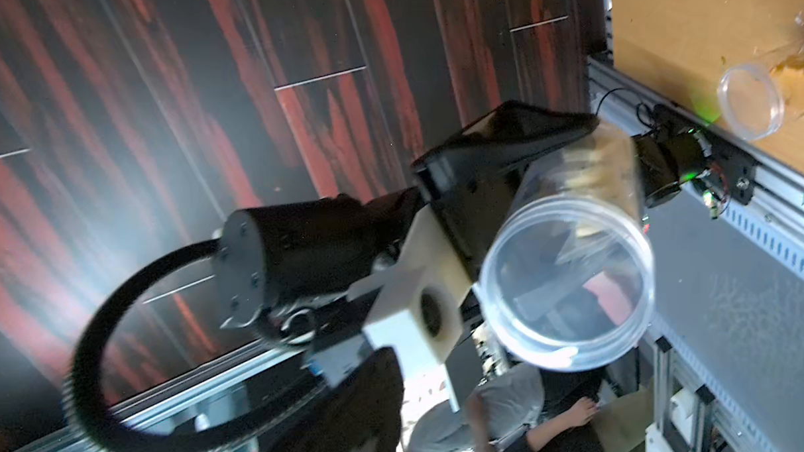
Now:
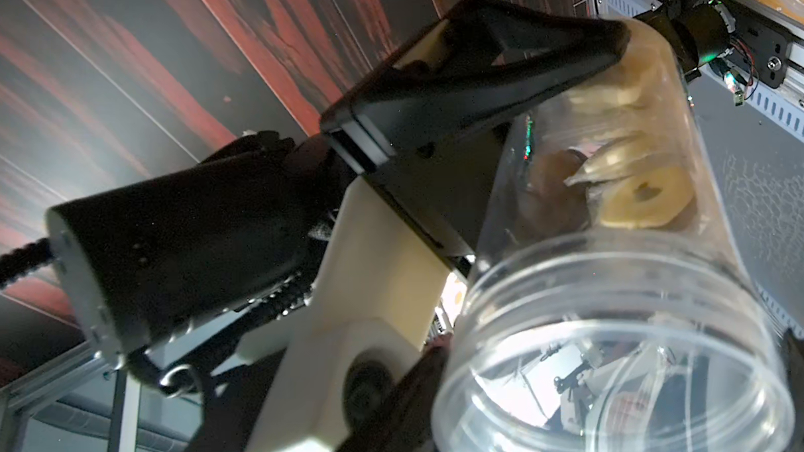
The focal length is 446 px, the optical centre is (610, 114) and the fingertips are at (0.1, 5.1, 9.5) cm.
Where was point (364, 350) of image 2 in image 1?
[429, 285]
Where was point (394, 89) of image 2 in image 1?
[464, 143]
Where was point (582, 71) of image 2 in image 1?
[569, 138]
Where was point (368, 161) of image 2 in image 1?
[436, 191]
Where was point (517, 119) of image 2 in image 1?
[531, 164]
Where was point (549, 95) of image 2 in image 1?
[550, 151]
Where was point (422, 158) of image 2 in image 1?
[469, 192]
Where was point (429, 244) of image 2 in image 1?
[462, 259]
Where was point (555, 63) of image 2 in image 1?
[554, 133]
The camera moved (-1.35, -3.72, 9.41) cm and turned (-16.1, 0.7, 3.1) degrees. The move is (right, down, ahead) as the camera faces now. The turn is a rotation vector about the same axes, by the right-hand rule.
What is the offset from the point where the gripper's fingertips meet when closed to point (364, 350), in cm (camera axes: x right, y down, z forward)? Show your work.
Match in image 1: (429, 285)
Lens distortion: small
Corrected for the turn = (429, 285) rotated by (16.1, -0.7, -3.1) degrees = (440, 161)
Shift in y = 161 - 350 = -189 px
Pixels from centre = 161 - 114 = 47 px
Depth = (focal length * move down - pixels from centre * move ahead) / shift = (446 * (-3.72) - 47 * 9.41) / (-189) = (-1659.12 - 442.27) / (-189) = -2101.39 / (-189) = 11.1 cm
Right of the camera ≈ -6.2 cm
Down from the camera ≈ 5.5 cm
From the fingertips = (right, down, depth) - fingertips = (-6.2, 5.5, 11.1) - (0.1, 5.1, 9.5) = (-6.3, 0.4, 1.6) cm
Between the fingers? no
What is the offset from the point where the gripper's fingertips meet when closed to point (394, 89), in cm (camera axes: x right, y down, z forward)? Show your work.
Match in image 1: (464, 143)
Lens distortion: small
Corrected for the turn = (464, 143) rotated by (16.1, -0.7, -3.1) degrees = (453, 24)
Shift in y = 24 - 89 = -65 px
Pixels from centre = 24 - 114 = -90 px
Depth = (focal length * move down - pixels from centre * move ahead) / shift = (446 * (-3.72) - (-90) * 9.41) / (-65) = (-1659.12 - (-846.9)) / (-65) = -812.22 / (-65) = 12.5 cm
Right of the camera = (x - centre x) * depth / focal length = (394 - 610) * 12.5 / 446 = -6.1 cm
Down from the camera = (y - centre y) * depth / focal length = (89 - 114) * 12.5 / 446 = -0.7 cm
From the fingertips = (right, down, depth) - fingertips = (-6.1, -0.7, 12.5) - (0.1, 5.1, 9.5) = (-6.2, -5.8, 3.0) cm
Between the fingers? no
